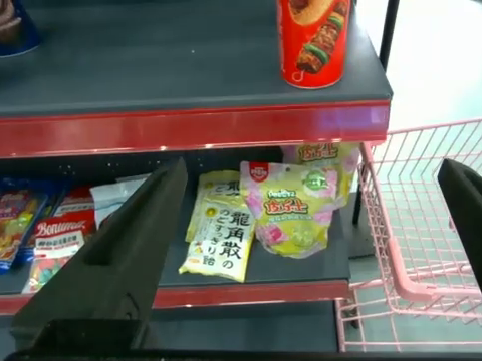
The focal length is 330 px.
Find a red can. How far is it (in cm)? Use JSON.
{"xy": [311, 40], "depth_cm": 29.1}
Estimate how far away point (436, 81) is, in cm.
201.5
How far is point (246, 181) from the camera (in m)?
0.589
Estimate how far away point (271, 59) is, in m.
0.373
